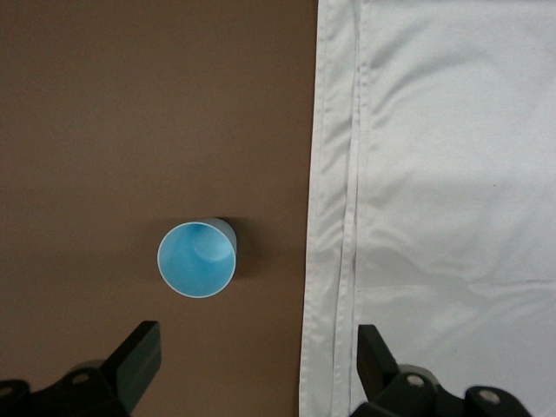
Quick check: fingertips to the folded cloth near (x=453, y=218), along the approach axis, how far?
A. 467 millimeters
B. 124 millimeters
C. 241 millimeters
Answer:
C.
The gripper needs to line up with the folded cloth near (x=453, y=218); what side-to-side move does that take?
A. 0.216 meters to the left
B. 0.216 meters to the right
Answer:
B.
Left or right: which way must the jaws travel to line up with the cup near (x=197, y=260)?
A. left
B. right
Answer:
A.
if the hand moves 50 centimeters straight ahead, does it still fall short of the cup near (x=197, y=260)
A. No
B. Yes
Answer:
A.
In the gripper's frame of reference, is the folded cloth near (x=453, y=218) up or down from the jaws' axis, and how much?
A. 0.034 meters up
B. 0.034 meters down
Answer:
A.
